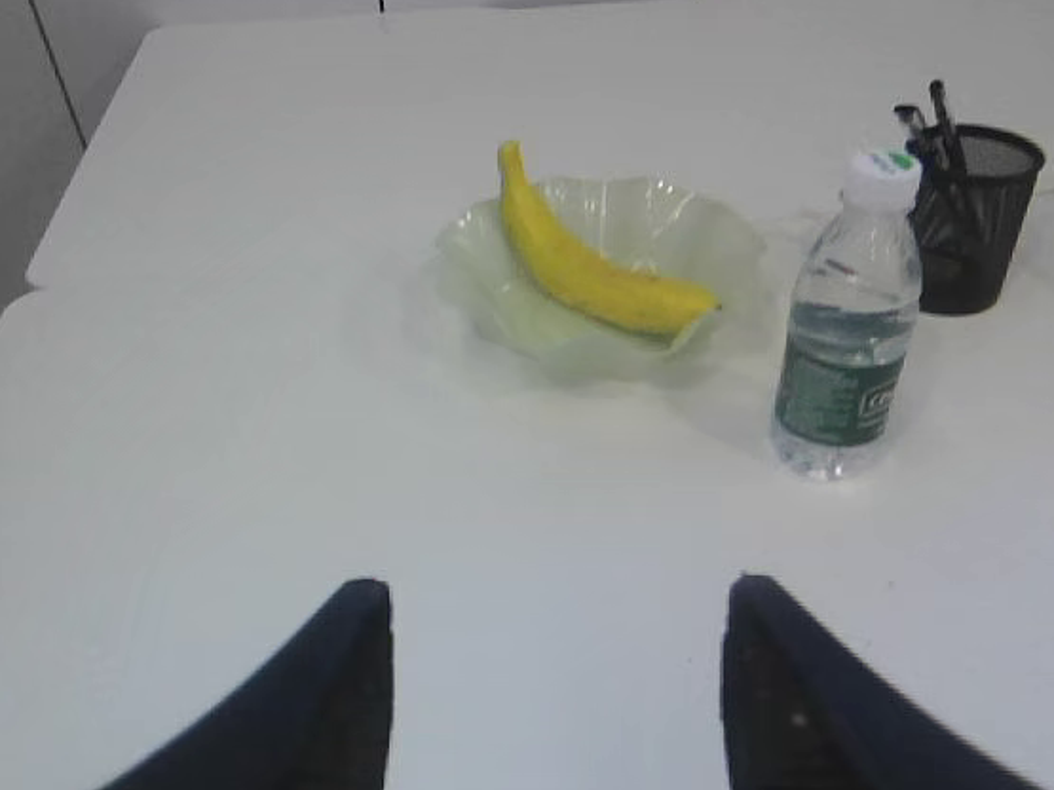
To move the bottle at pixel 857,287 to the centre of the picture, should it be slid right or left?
left
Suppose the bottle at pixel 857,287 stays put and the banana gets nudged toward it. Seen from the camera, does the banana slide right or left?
right
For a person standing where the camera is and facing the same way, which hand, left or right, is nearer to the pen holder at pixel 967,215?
right
